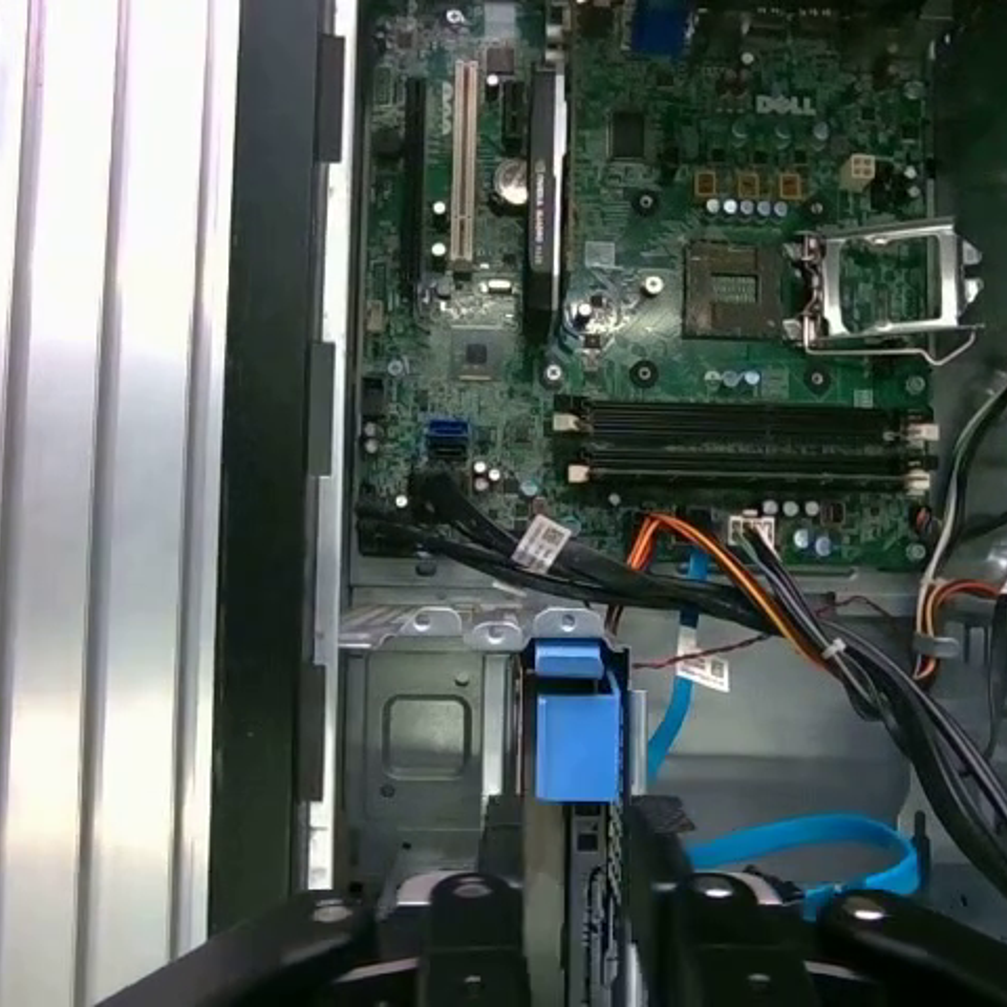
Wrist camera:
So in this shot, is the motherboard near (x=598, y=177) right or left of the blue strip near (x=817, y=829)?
left

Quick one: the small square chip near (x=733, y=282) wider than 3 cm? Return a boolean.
True

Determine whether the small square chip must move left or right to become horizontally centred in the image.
left

